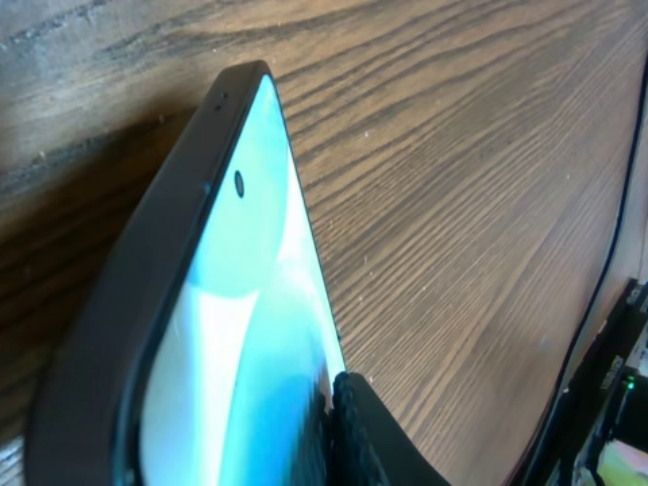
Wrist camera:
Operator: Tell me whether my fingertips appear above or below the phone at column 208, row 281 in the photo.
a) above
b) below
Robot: b
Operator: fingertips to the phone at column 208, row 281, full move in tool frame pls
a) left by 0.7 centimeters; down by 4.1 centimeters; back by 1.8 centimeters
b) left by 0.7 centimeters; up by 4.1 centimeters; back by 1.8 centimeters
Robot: b
